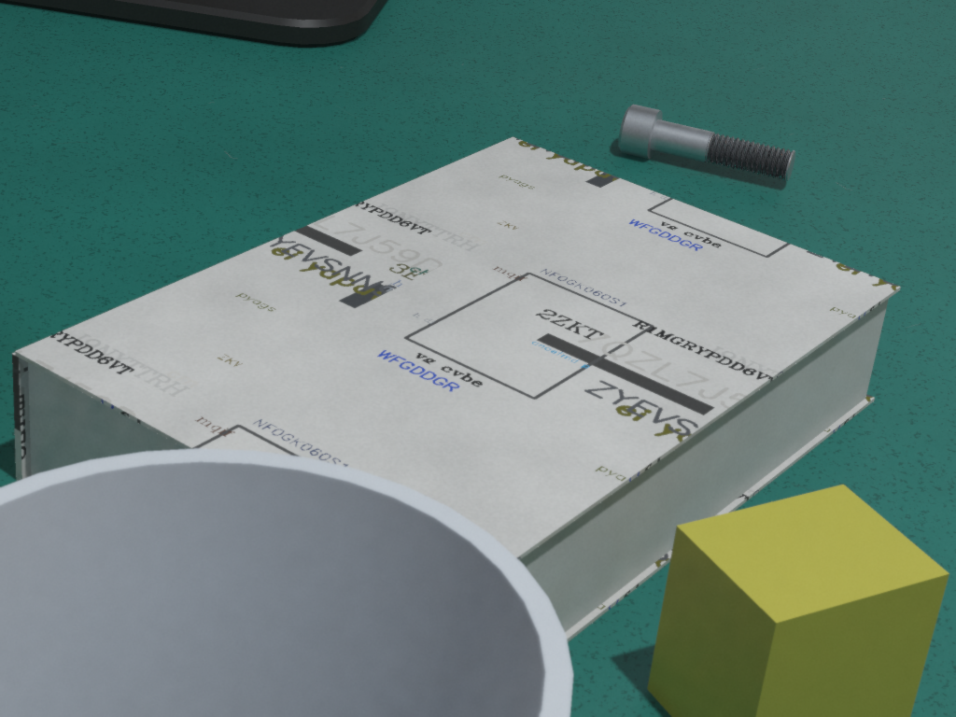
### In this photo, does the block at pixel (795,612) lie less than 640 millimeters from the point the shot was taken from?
Yes.

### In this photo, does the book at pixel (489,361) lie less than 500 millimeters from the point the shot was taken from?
Yes.

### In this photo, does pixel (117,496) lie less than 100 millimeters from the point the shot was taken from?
No.

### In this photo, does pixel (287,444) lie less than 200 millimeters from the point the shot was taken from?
No.

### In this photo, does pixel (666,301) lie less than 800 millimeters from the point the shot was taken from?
Yes.

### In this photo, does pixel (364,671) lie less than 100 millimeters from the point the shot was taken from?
No.

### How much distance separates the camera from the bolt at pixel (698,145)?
571 millimeters.

